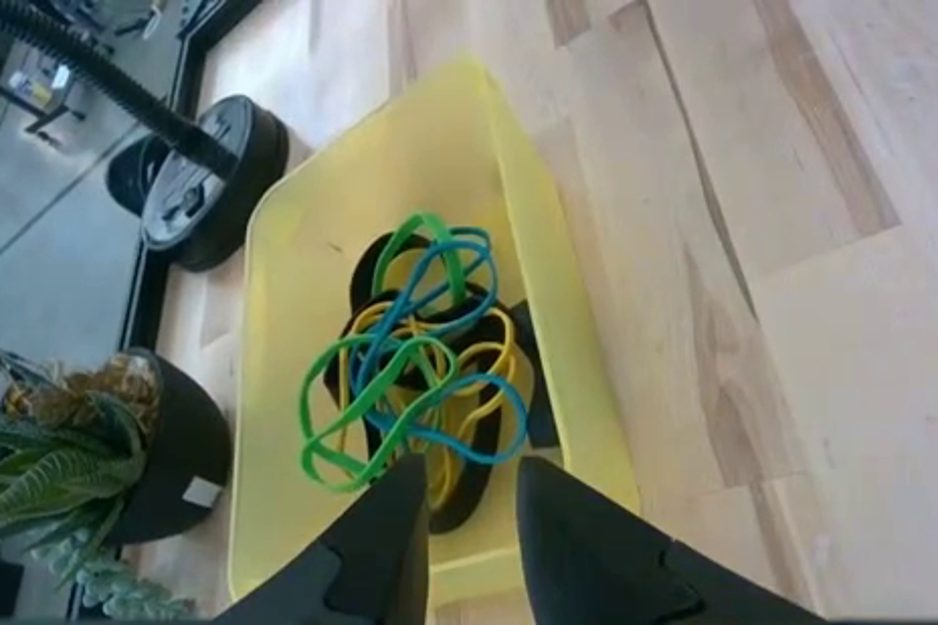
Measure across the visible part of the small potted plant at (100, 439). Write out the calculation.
Real size ≈ 10.8 cm
Edge pixels: (46, 561), (140, 350)
Size in pixels = √((140 - 46)² + (561 - 350)²) = 231 px
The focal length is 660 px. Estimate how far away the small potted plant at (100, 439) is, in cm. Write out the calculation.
Depth = focal length · real size / size in pixels = 660 · 10.8 / 231 = 30.9 cm
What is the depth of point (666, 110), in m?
0.254
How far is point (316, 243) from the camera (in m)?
0.312
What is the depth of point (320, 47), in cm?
46.1
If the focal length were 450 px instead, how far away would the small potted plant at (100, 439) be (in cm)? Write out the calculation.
Depth = focal length · real size / size in pixels = 450 · 10.8 / 231 = 21.0 cm
